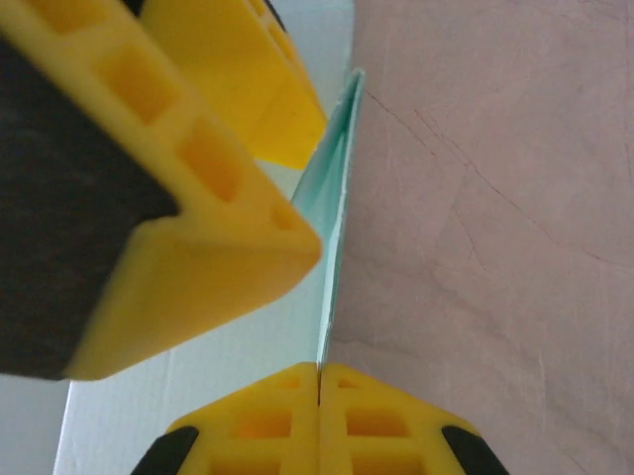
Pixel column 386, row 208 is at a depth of 15.1cm.
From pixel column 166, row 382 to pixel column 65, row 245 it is 14.0cm.
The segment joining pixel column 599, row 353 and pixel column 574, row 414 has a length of 2.4cm.
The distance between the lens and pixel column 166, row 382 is 16.0cm.
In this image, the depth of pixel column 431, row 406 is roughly 7.1cm.
